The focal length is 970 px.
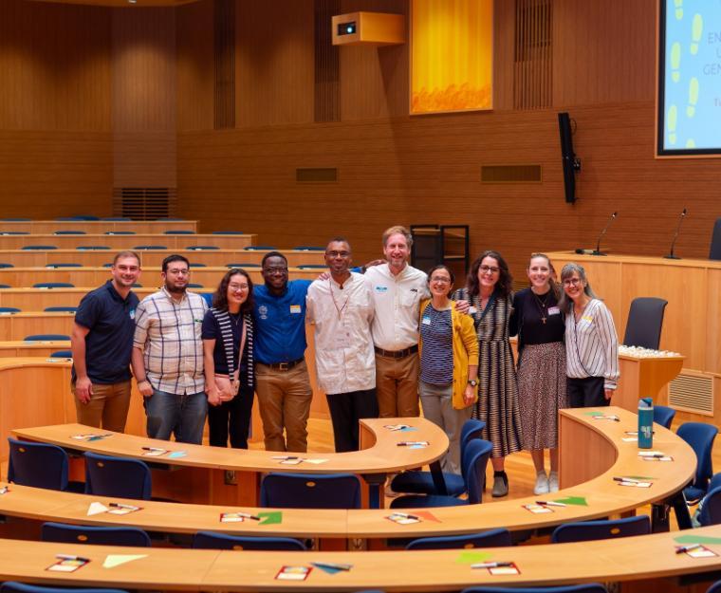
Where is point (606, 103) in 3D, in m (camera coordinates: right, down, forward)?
(2.98, -2.33, 11.78)

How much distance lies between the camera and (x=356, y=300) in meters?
6.26

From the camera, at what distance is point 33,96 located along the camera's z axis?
18547 millimetres

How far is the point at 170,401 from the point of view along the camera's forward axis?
19.8 feet

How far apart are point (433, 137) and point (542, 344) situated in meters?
7.99

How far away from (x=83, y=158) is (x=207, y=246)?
203 inches

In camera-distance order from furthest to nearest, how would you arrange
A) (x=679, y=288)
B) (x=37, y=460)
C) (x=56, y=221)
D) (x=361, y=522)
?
1. (x=56, y=221)
2. (x=679, y=288)
3. (x=37, y=460)
4. (x=361, y=522)

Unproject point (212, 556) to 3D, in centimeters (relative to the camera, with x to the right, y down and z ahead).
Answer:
(-54, 94, 353)

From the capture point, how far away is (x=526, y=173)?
41.9ft

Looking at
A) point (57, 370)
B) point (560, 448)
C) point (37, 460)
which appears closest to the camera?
point (37, 460)

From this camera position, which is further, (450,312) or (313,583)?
(450,312)

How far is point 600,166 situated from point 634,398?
4903 mm

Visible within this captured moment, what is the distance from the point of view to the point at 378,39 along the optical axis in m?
14.2

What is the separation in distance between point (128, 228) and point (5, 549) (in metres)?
13.1

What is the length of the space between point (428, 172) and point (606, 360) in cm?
822

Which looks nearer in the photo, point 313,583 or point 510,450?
point 313,583

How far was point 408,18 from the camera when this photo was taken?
14.1 metres

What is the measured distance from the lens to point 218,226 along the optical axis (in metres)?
18.0

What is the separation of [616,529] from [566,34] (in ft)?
31.1

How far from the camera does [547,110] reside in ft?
40.8

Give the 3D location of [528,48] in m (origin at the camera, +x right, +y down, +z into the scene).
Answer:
(2.18, -3.21, 12.62)

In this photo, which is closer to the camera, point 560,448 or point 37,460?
point 37,460

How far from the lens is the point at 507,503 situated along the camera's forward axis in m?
4.31
